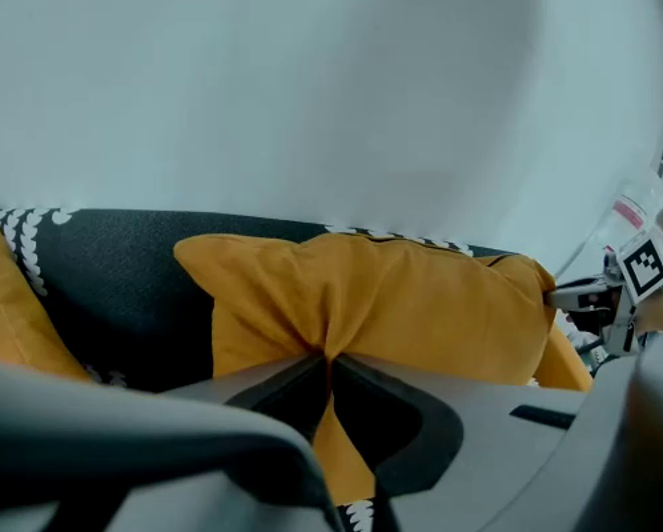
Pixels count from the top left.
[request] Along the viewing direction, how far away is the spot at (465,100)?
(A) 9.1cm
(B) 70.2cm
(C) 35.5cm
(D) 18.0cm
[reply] D
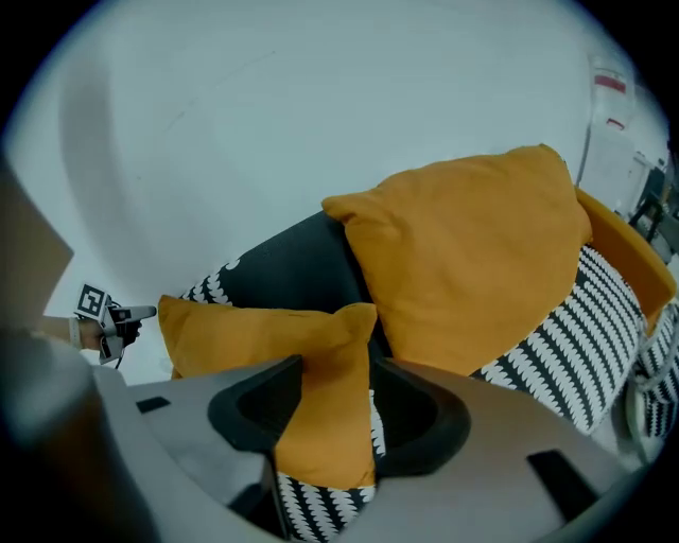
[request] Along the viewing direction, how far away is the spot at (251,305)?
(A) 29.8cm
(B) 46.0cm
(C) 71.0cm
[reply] A
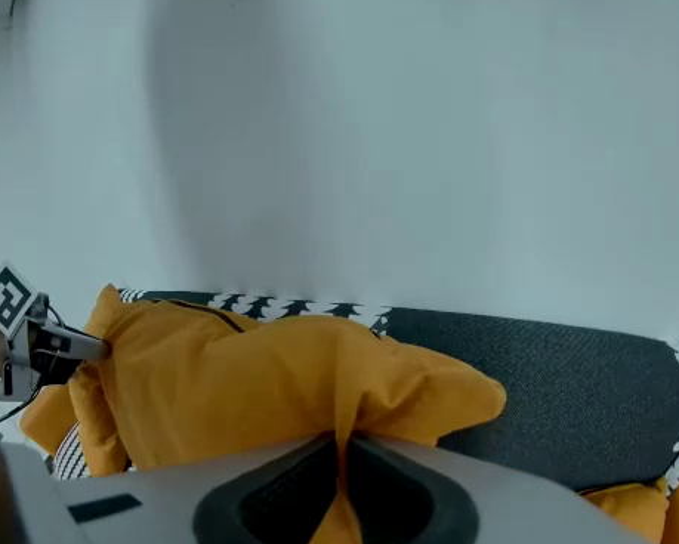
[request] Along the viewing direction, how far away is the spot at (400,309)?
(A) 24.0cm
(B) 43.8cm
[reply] A
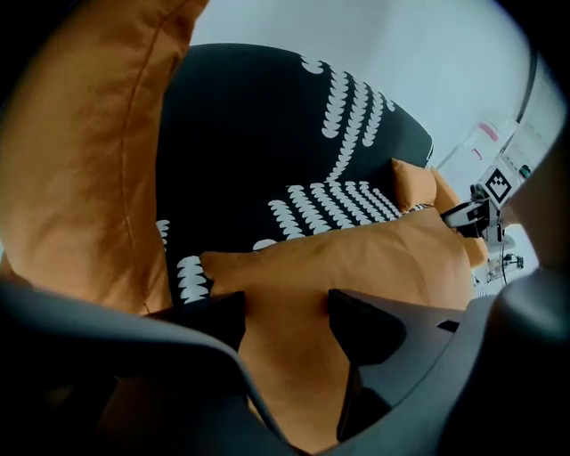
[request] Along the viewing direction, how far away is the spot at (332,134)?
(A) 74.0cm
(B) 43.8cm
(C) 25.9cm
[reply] C
